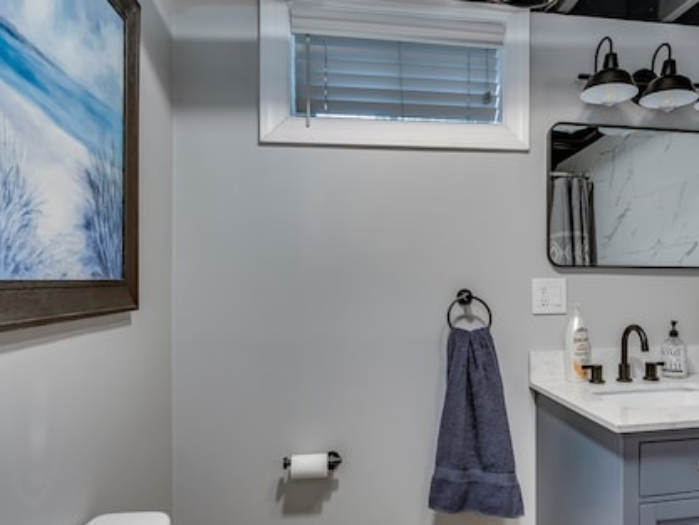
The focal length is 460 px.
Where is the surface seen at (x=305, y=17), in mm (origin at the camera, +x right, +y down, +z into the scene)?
(-130, -818, 1619)

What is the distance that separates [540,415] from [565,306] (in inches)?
15.9

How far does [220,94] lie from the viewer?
161 centimetres

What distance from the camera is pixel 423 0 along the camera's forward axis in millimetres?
1608

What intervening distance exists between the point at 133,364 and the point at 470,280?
3.41 ft

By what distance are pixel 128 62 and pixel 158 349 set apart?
0.77 meters

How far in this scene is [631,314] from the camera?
1573 mm

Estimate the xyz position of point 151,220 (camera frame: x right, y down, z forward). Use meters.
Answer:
(-0.55, -0.12, 1.43)

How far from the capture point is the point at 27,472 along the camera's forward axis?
2.78 feet

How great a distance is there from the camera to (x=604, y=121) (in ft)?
5.30

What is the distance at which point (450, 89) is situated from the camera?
1.67 meters

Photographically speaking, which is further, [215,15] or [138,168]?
[215,15]

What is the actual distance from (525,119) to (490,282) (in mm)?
600

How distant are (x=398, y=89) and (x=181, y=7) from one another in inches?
29.0

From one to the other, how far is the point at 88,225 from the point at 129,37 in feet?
1.66

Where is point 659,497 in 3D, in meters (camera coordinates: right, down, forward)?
(0.80, 0.60, 1.04)

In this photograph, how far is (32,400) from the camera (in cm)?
86

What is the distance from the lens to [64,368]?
0.96 m

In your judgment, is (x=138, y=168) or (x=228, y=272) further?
(x=228, y=272)

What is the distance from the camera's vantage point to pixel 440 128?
1593 millimetres
